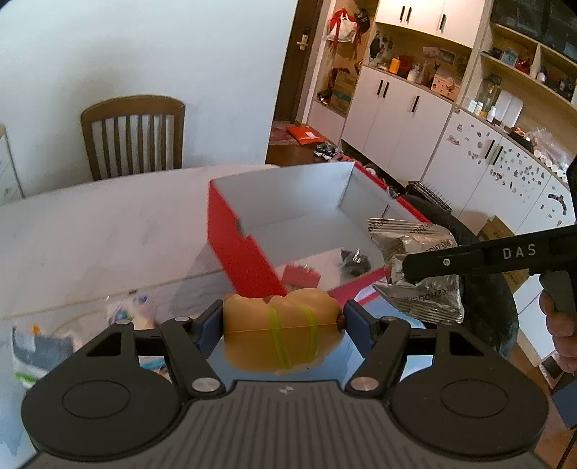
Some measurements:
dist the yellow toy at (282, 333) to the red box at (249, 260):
0.18 m
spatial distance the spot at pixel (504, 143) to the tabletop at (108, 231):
1.96 m
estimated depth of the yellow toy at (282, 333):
0.12 m
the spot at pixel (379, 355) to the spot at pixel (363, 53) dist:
2.98 m
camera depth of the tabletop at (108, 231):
0.38 m
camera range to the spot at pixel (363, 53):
2.19 m
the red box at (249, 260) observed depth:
0.29 m
